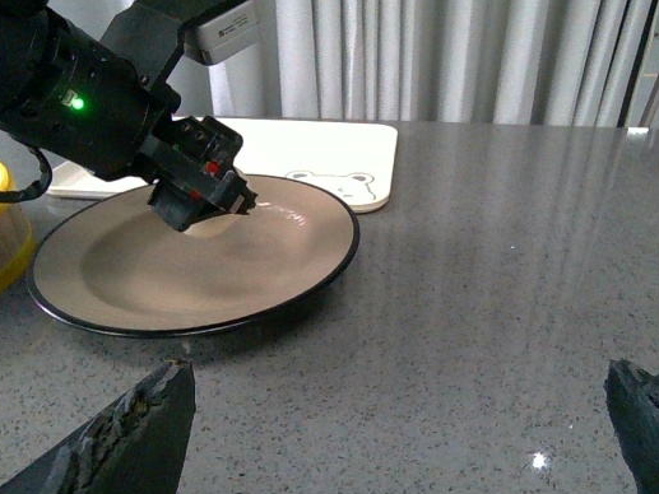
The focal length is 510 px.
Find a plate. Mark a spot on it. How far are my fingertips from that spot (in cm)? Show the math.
Where the fingertips would meet: pixel (388, 373), depth ≈ 10.0 cm
Plate: pixel (133, 279), depth ≈ 36.1 cm
Ahead = object depth - fingertip depth = 36.1 - 10.0 = 26.1 cm
Right of the fingertips ≈ -16.1 cm
Down from the fingertips ≈ -0.8 cm
Total distance = sqrt(ahead^2 + right^2 + down^2) = sqrt(26.1^2 + (-16.1)^2 + (-0.8)^2) = 30.7 cm
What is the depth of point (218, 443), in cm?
26.4
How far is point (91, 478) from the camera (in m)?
0.067
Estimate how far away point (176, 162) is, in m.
0.286
